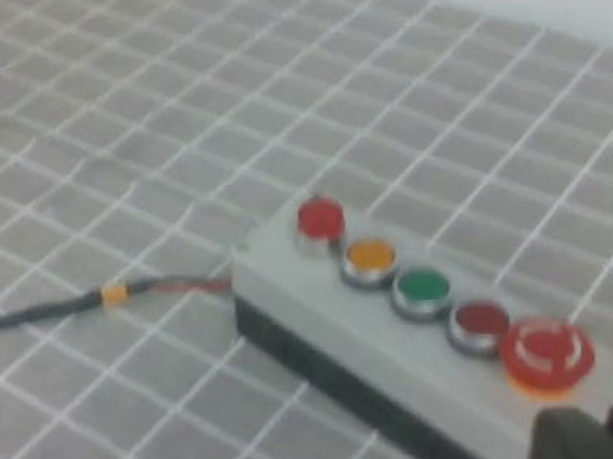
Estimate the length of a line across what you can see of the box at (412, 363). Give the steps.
Real size ≈ 9.1 cm
Edge pixels: (370, 424), (475, 275)
Size in pixels = √((475 - 370)² + (424 - 275)²) = 182 px
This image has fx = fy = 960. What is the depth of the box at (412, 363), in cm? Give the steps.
Depth = focal length × real size / size in pixels = 960 × 9.1 / 182 = 48.0 cm
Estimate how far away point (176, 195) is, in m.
0.64
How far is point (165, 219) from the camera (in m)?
0.62
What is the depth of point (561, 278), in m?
0.56
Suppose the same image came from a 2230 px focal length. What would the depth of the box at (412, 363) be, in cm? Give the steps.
Depth = focal length × real size / size in pixels = 2230 × 9.1 / 182 = 111.5 cm
